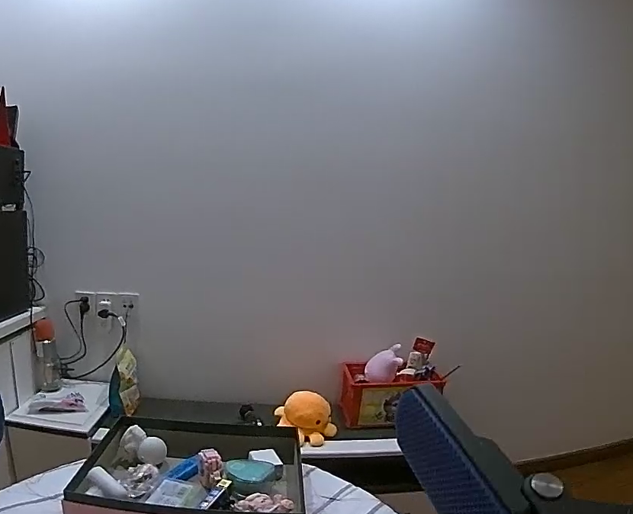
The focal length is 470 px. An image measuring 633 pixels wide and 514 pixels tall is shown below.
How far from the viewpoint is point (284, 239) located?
1.63 meters

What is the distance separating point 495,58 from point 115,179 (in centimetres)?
154.6

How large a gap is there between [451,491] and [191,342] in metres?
1.62

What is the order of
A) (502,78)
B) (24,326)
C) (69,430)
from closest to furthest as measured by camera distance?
(69,430)
(24,326)
(502,78)

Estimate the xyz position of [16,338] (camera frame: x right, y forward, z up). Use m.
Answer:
(-0.980, 1.315, -0.282)

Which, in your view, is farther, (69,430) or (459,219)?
(459,219)

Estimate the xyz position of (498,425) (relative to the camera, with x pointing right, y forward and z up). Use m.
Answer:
(0.793, 1.779, -0.680)

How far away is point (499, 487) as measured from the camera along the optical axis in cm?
8.3

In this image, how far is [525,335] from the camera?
1.76m

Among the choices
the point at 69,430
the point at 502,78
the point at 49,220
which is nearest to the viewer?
the point at 69,430

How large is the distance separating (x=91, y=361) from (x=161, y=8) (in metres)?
1.37

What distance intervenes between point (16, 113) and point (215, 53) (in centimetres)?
76.0

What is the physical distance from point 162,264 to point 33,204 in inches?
22.09

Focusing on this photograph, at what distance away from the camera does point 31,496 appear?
478 millimetres

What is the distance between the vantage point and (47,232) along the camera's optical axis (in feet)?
5.03

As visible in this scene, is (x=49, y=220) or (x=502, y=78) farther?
(x=502, y=78)

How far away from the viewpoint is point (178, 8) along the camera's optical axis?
60.20 inches

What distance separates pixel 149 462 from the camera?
0.61 m

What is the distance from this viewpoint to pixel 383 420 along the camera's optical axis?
149.4 centimetres

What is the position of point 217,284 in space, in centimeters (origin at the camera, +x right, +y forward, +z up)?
(-34.3, 161.5, -9.5)

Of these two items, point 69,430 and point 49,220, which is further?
point 49,220

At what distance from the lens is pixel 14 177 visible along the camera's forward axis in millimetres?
1351

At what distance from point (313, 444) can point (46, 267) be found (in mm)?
1149
